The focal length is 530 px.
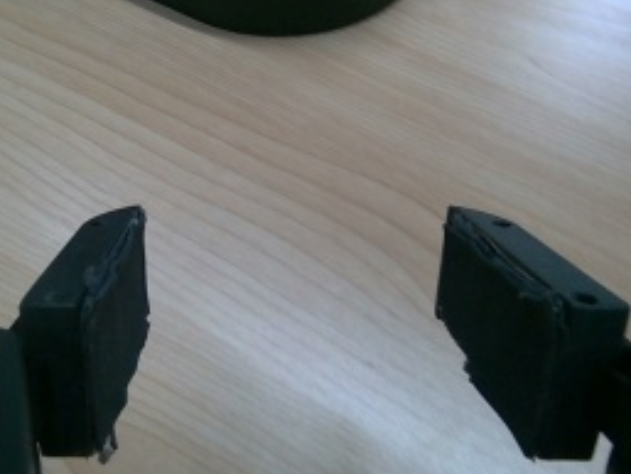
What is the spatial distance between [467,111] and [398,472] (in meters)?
0.146

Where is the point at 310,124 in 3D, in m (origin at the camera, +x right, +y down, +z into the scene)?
(-0.003, -0.048, 0.224)

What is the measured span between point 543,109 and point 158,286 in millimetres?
174

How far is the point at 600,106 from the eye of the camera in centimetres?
23.8

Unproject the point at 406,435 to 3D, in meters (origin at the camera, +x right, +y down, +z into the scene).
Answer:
(0.026, 0.059, 0.167)

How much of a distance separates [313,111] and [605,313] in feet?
0.562

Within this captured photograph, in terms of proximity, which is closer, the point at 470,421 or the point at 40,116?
the point at 470,421

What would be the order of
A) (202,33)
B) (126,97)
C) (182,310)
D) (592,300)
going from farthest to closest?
(202,33) > (126,97) > (182,310) > (592,300)

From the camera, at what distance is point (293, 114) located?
0.226 meters

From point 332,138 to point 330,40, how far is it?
0.060m

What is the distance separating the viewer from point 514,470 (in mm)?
165

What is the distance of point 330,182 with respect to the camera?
0.210 metres

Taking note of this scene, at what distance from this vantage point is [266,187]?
0.680ft

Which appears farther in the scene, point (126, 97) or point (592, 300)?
point (126, 97)

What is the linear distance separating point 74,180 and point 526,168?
179mm

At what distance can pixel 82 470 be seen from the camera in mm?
153

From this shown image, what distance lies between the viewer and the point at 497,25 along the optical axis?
0.260 m

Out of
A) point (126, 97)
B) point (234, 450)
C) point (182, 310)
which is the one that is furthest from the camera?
point (126, 97)

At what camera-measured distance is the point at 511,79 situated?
0.798ft

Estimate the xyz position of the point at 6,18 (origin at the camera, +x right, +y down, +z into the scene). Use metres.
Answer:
(-0.158, -0.112, 0.249)

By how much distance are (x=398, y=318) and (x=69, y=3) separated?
0.225m

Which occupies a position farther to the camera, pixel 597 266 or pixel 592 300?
pixel 597 266

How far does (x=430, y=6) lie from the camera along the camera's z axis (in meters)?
0.266
